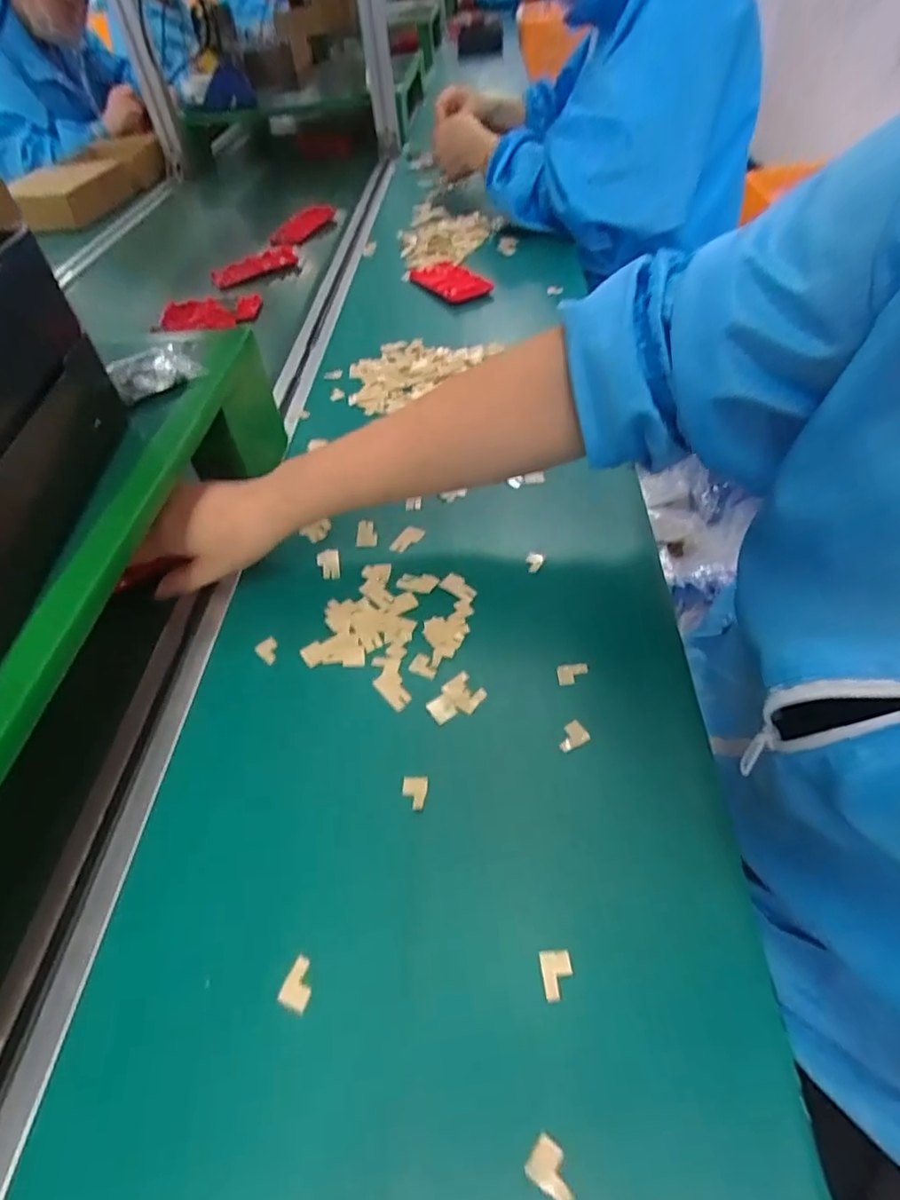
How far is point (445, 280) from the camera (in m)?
0.74
